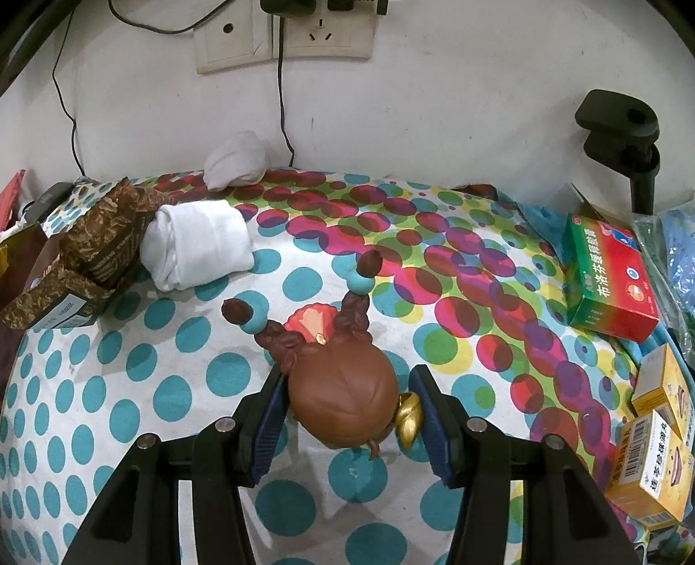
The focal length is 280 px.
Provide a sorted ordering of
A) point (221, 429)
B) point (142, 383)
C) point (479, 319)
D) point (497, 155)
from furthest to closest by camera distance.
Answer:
point (497, 155)
point (479, 319)
point (142, 383)
point (221, 429)

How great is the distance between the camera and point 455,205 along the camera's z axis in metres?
0.229

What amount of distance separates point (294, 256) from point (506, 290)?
0.141m

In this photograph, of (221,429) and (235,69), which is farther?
(235,69)

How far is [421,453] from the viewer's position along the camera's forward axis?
0.099 metres

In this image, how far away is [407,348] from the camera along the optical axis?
13.5 cm

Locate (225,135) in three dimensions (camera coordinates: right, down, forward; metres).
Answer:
(-0.128, -0.156, 0.246)

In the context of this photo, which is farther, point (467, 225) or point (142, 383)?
point (467, 225)

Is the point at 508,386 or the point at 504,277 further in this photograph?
the point at 504,277

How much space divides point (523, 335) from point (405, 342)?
7.5 centimetres

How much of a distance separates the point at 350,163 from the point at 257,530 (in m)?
0.284

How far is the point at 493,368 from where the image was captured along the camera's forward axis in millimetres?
127

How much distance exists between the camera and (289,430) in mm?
106

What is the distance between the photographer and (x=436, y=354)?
13.3 cm

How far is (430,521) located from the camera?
0.078 m

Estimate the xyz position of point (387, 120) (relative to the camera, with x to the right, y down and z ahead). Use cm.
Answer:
(3.5, -14.5, 21.9)

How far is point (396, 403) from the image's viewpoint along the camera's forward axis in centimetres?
8.3

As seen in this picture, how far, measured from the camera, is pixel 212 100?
21.6 cm

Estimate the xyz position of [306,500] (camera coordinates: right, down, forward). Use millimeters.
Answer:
(-17, 86, 86)

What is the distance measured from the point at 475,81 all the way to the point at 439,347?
0.216m

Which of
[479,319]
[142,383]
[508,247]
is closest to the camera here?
[142,383]

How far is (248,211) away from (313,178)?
2.90 inches

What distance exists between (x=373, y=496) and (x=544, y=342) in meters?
0.131
